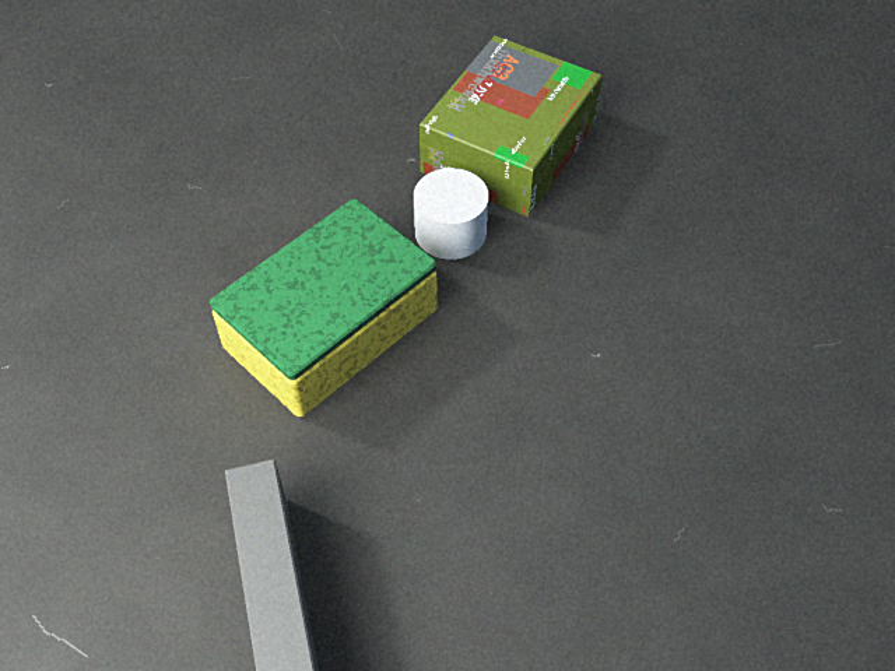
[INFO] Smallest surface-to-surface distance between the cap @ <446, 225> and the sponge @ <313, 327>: 0.8 inches
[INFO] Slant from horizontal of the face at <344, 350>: 89 degrees
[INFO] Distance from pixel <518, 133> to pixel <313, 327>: 6.1 inches
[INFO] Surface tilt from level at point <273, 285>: 0 degrees
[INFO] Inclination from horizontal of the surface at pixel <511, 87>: 0 degrees
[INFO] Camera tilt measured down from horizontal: 55 degrees
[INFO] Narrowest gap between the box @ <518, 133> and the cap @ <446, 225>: 0.4 inches
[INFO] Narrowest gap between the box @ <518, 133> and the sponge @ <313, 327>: 2.4 inches
